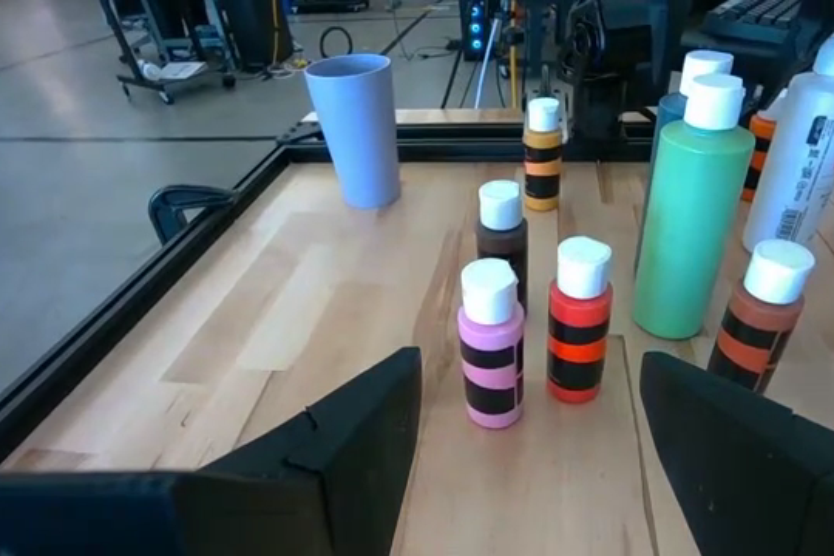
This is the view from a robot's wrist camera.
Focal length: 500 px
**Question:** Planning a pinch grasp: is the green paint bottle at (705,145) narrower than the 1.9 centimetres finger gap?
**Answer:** no

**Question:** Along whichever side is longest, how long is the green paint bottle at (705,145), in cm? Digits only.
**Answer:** 16.4

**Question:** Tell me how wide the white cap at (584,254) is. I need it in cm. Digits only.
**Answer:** 2.6

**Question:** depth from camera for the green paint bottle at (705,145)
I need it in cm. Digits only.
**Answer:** 25.7

